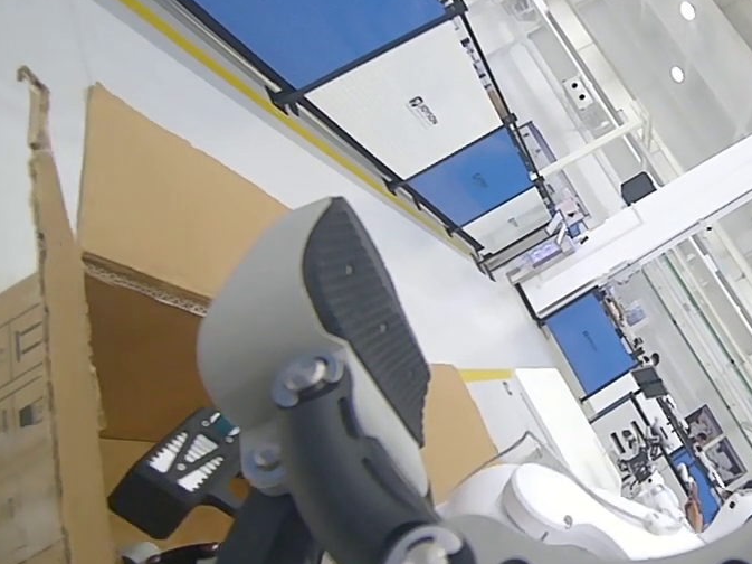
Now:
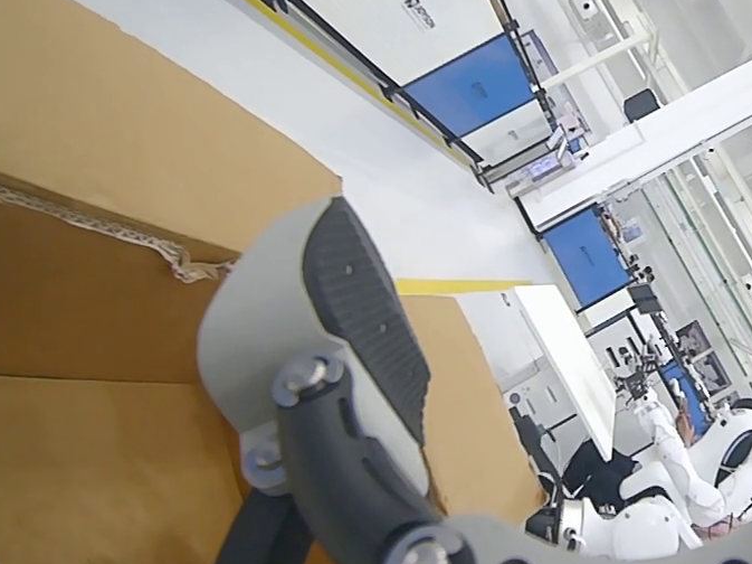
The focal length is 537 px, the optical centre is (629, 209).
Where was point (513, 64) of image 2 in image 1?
[512, 154]
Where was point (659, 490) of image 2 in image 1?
out of view
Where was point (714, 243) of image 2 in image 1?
[718, 321]
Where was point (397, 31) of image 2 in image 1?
[401, 129]
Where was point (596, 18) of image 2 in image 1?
[591, 108]
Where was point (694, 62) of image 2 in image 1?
[688, 145]
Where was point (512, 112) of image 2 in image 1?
[512, 200]
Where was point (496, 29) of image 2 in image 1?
[495, 122]
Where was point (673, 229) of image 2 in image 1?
[676, 310]
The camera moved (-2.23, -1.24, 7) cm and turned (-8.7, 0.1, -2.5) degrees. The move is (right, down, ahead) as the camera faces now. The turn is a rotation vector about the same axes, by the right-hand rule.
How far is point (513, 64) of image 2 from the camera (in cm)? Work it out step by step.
Same point in image 1: (512, 154)
Lens distortion: small
Without the rotation = (512, 154) rotated by (8.7, -0.1, 2.5) degrees = (512, 64)
Disparity in x = 512 - 513 = -1 px, too small to triangulate
Depth by eye ≈ 464.4 cm
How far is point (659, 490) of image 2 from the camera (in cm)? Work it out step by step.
Same point in image 1: out of view, so can't triangulate
Depth by eye ≈ 184.9 cm
